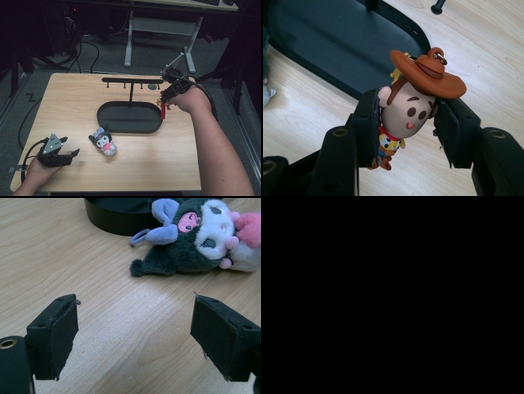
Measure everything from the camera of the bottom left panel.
Is the plush toy located at (206, 236) at less than 7.4 cm from the camera? no
How far would I have to move to get from the surface at (56, 375) to the plush toy located at (206, 236) in a straight line? The distance of the surface at (56, 375) from the plush toy located at (206, 236) is about 15.1 cm.
Say the depth of the surface at (166, 240). The distance between the camera and the surface at (166, 240) comes out to 16.0 cm.
By what amount is the surface at (131, 209) deeper than the surface at (22, 323)? The front-to-back separation from the surface at (22, 323) back to the surface at (131, 209) is 10.6 cm.
Give an estimate of the distance between the surface at (131, 209) and the surface at (136, 235). The distance from the surface at (131, 209) to the surface at (136, 235) is 6.9 cm.
